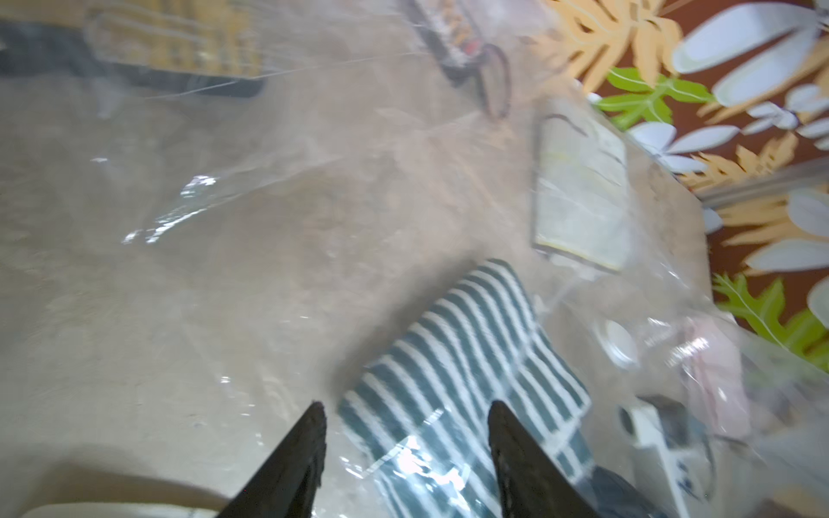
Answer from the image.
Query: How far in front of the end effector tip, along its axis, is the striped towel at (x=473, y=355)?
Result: 11.2 centimetres
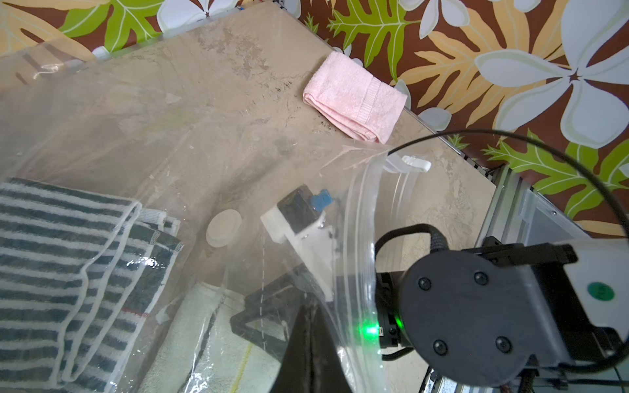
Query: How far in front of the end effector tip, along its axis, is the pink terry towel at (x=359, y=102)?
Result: 42.2 centimetres
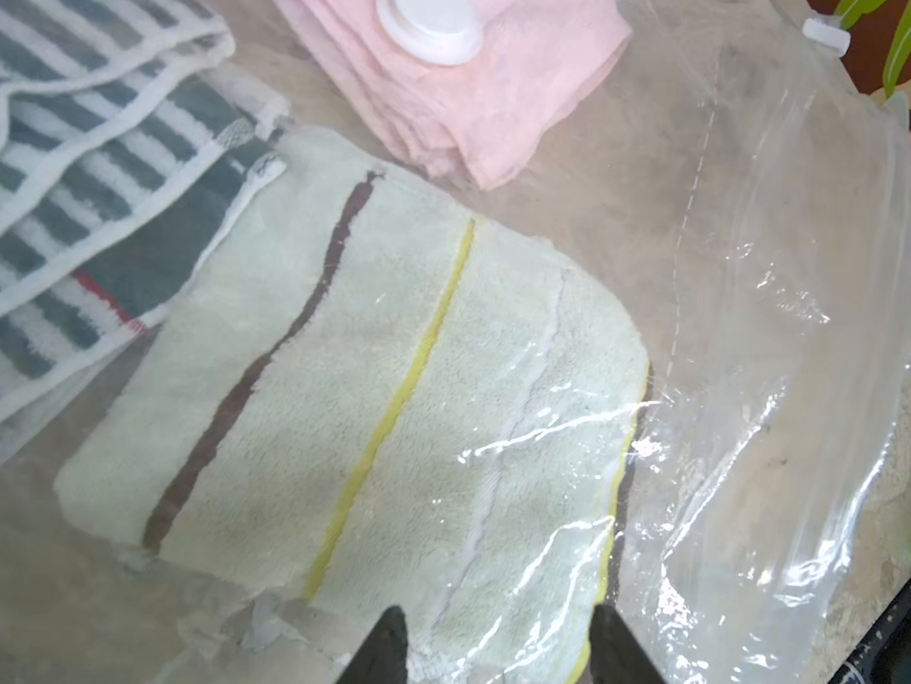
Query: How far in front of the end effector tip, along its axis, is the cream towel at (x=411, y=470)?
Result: 7.0 centimetres
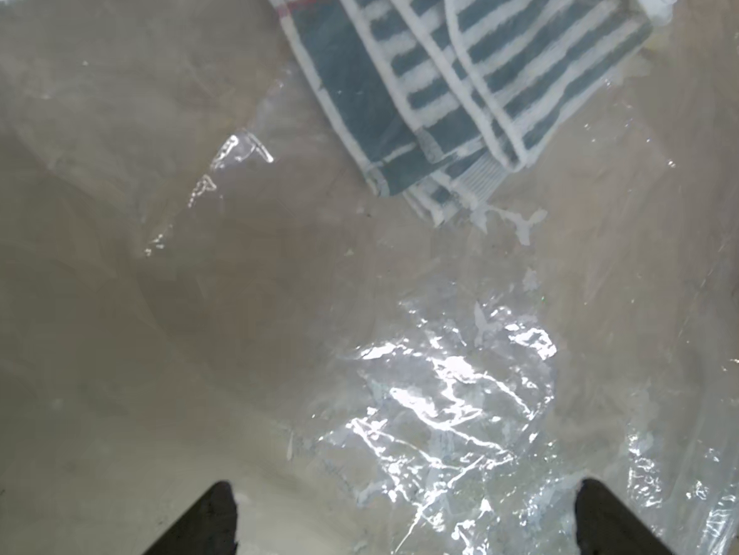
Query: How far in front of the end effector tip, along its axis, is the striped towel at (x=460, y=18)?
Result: 16.7 centimetres
